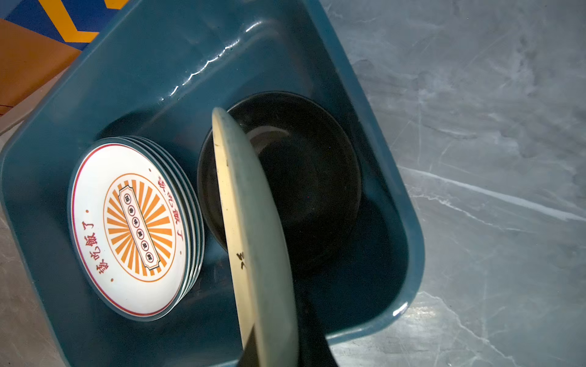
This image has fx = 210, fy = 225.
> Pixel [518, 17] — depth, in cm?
14.1 centimetres
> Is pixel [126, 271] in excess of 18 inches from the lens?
No
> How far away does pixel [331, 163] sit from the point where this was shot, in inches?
6.5 inches
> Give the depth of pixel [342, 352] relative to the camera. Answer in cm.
20.0 centimetres
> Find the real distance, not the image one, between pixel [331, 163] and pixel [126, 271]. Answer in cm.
25.8 centimetres
